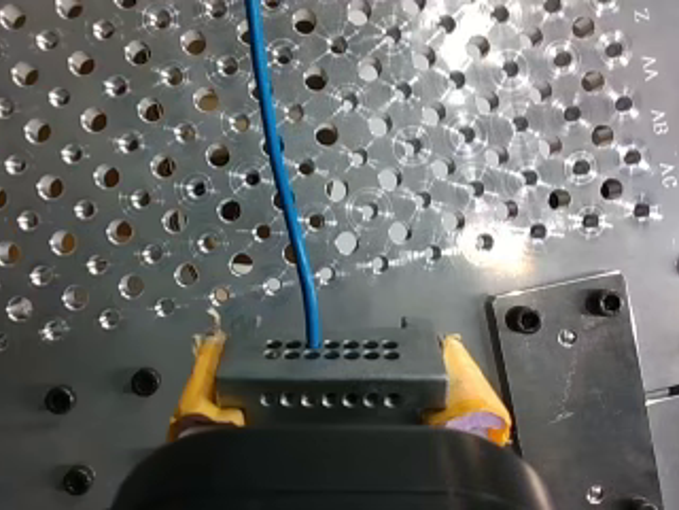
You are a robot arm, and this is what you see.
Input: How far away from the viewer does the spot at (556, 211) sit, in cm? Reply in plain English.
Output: Measured from the camera, the spot at (556, 211) is 24.2 centimetres away.
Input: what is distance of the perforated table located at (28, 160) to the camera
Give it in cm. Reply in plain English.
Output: The estimated depth of the perforated table located at (28, 160) from the camera is 22.5 centimetres.
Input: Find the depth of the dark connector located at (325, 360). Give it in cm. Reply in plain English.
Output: Along the camera's viewing axis, the dark connector located at (325, 360) is 11.3 centimetres out.
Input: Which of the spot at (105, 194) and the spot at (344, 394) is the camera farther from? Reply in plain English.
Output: Measured from the camera, the farther of the spot at (105, 194) and the spot at (344, 394) is the spot at (105, 194).
